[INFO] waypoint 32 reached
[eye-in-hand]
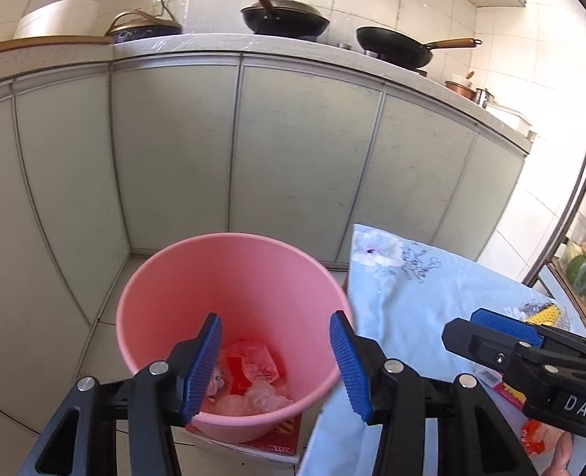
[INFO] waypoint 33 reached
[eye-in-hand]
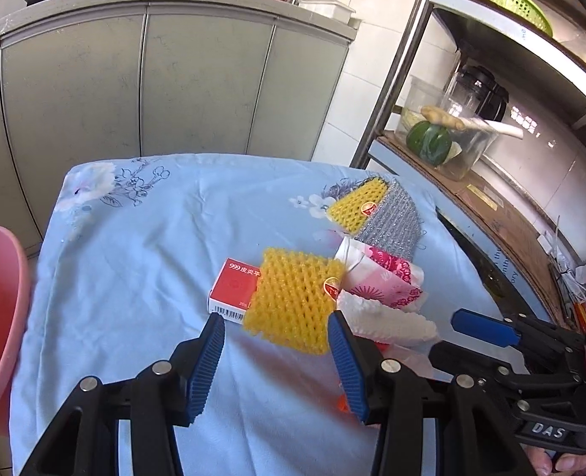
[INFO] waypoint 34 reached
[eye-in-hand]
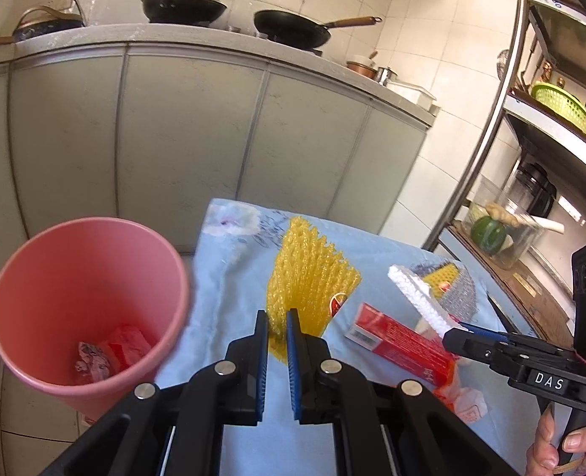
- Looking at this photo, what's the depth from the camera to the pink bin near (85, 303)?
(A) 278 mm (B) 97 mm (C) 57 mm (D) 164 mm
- (A) 278 mm
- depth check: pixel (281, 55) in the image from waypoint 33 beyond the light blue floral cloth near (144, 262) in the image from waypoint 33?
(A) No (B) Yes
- (B) Yes
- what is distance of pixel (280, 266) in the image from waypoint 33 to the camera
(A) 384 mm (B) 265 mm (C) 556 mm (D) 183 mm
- (D) 183 mm
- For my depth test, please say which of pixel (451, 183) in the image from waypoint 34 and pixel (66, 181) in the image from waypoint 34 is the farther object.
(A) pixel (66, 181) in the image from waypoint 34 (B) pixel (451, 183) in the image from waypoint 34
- (B) pixel (451, 183) in the image from waypoint 34
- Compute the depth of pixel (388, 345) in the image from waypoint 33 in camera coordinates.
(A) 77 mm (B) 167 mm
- (B) 167 mm
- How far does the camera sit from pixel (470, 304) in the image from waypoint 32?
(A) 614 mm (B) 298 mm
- (B) 298 mm
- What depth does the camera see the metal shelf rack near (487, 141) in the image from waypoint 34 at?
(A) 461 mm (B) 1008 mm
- (A) 461 mm
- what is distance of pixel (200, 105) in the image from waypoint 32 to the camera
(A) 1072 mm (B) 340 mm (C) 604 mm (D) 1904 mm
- (C) 604 mm
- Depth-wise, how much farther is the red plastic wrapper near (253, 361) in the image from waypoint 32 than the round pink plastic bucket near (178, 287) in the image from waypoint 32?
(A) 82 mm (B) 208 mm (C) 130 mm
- (A) 82 mm
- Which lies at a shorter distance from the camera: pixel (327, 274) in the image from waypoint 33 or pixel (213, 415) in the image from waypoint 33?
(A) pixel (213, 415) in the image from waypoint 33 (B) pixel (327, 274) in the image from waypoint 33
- (A) pixel (213, 415) in the image from waypoint 33
